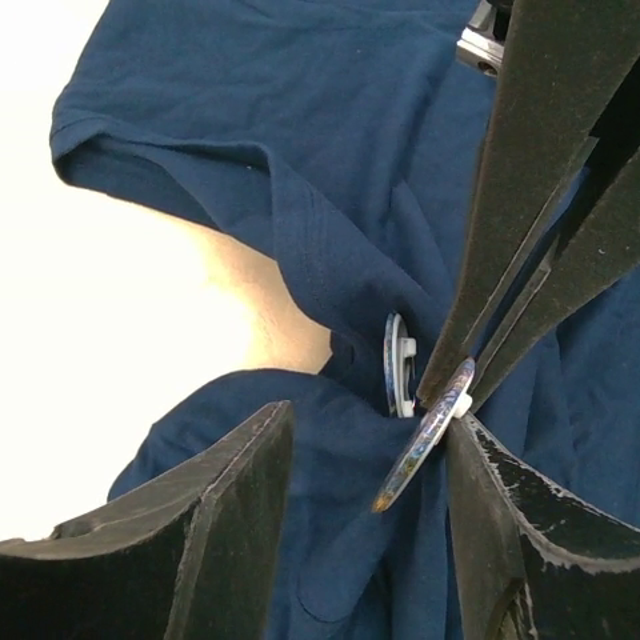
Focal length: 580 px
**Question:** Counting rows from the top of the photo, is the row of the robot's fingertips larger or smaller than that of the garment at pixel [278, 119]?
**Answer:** larger

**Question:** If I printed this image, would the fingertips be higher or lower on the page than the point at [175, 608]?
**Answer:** higher

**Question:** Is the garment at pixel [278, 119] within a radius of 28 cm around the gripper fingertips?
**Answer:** yes

